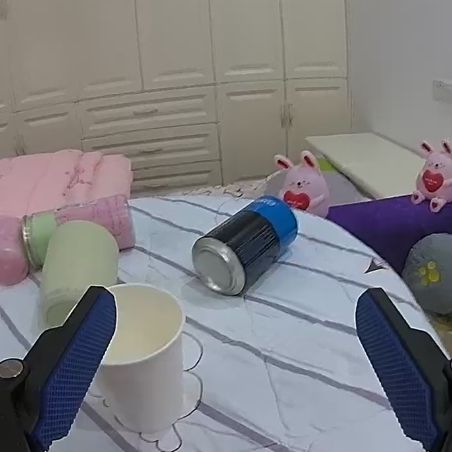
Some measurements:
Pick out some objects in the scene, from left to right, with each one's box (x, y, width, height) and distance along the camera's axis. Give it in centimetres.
pink bottle: [21, 194, 114, 75], 42.1 cm
light green cup: [39, 221, 80, 106], 32.1 cm
white paper cup: [96, 284, 89, 149], 18.1 cm
black and blue can: [192, 195, 105, 100], 33.5 cm
pink bunny toy: [275, 150, 54, 67], 74.3 cm

